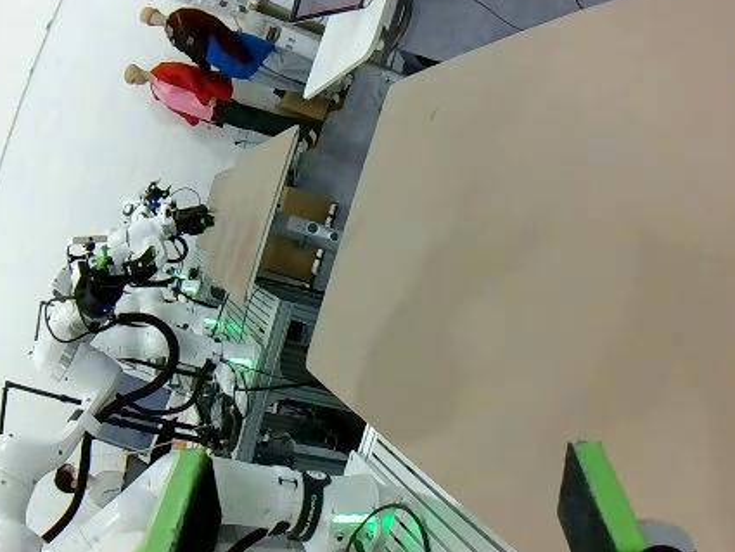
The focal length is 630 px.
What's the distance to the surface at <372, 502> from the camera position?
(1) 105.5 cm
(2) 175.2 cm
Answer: (1)
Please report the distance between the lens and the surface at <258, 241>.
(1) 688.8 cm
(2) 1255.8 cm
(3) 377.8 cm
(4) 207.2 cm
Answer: (4)
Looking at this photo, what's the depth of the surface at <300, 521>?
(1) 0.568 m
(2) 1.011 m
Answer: (2)
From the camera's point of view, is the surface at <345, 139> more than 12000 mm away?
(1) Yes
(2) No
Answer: (2)
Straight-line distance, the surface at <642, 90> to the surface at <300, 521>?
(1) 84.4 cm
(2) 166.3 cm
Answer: (1)
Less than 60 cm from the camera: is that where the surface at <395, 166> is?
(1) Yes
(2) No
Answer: (2)
